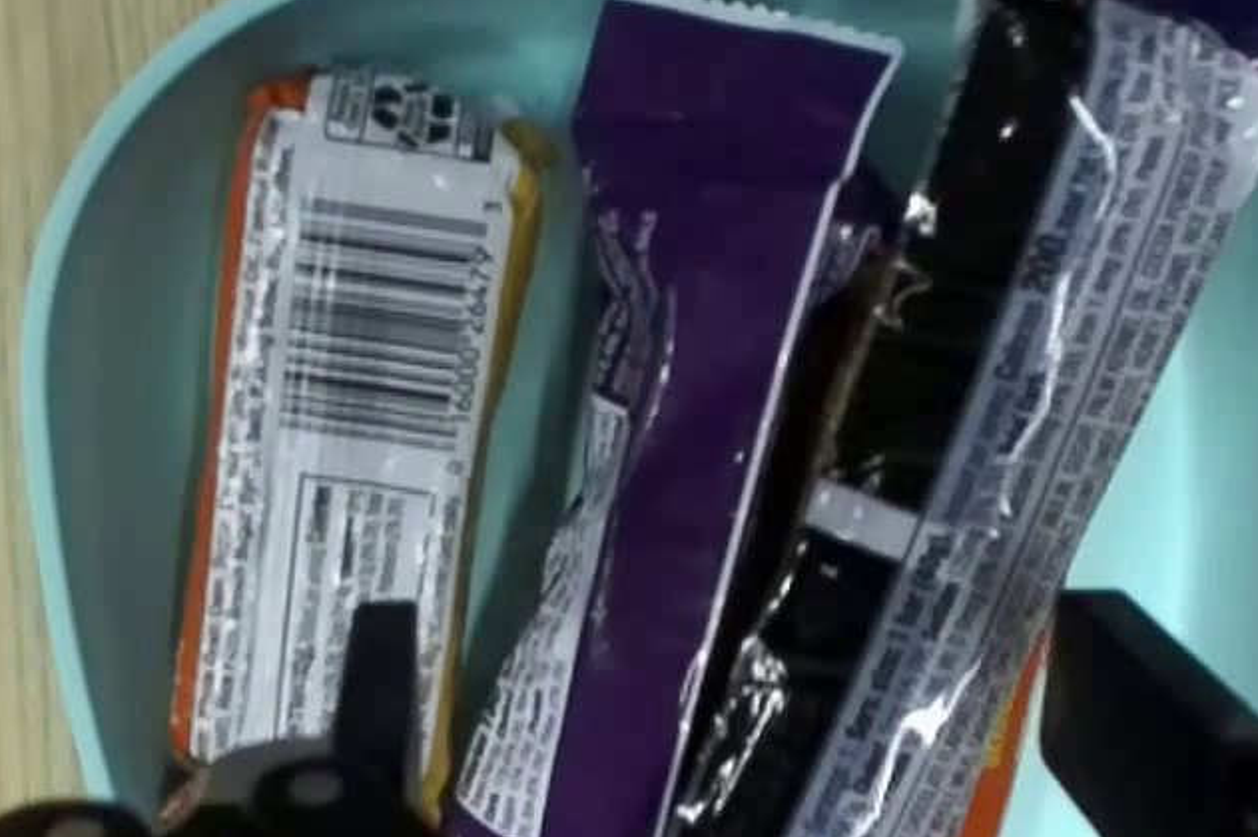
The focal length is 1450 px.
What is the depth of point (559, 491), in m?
0.23
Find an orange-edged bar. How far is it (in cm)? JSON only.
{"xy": [989, 808], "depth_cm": 19.8}
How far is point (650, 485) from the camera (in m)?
0.19
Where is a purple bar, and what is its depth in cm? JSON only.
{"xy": [698, 325], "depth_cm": 18.5}
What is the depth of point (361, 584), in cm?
20.7
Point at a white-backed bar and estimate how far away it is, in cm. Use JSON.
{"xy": [377, 349], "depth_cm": 19.8}
